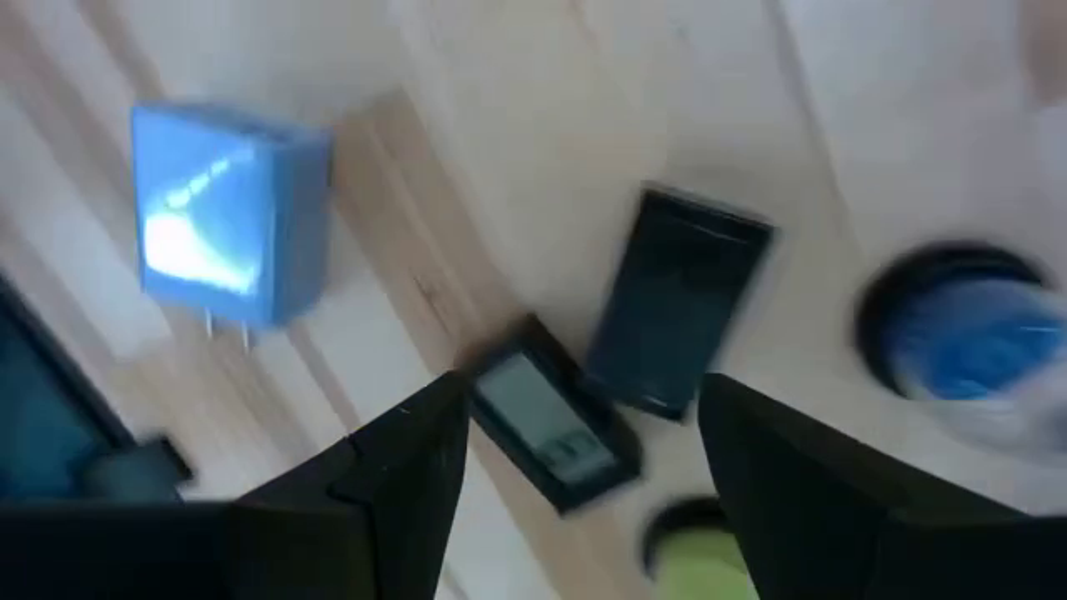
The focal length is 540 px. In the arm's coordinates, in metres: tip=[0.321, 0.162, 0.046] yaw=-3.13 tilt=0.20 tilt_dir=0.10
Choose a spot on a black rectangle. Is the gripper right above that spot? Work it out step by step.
Black rectangle: at (697, 247)
Where the gripper would land: (604, 318)
Gap right in the picture ≈ 0.022 m
Gap up in the picture ≈ 0.022 m
Picture right, in the arm's axes = (cos(yaw), sin(yaw)) = (cos(-3.13), sin(-3.13)) = (-1.000, -0.012)
Picture up, in the arm's axes = (-sin(yaw), cos(yaw)) = (0.012, -1.000)
Move = gap right × picture right + gap up × picture up = 0.022 × (-1.000, -0.012) + 0.022 × (0.012, -1.000) = (-0.022, -0.022) m
Goal = tip + move = (0.321, 0.162) + (-0.022, -0.022) = (0.299, 0.140) m
Length of the move = √((-0.022)² + (-0.022)²) = 0.031 m
Lined up (within 0.02 m)? 0.031 ≥ 0.02, so no
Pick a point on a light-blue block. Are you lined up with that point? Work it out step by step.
Light-blue block: at (230, 169)
Where the gripper would land: (604, 318)
Gap right in the picture ≈ -0.096 m
Gap up in the picture ≈ 0.039 m
Picture right, in the arm's axes = (cos(yaw), sin(yaw)) = (cos(-3.13), sin(-3.13)) = (-1.000, -0.012)
Picture up, in the arm's axes = (-sin(yaw), cos(yaw)) = (0.012, -1.000)
Move = gap right × picture right + gap up × picture up = -0.096 × (-1.000, -0.012) + 0.039 × (0.012, -1.000) = (0.096, -0.038) m
Goal = tip + move = (0.321, 0.162) + (0.096, -0.038) = (0.417, 0.124) m
Length of the move = √(0.096² + (-0.038)²) = 0.103 m
Lined up (within 0.02 m)? 0.103 ≥ 0.02, so no
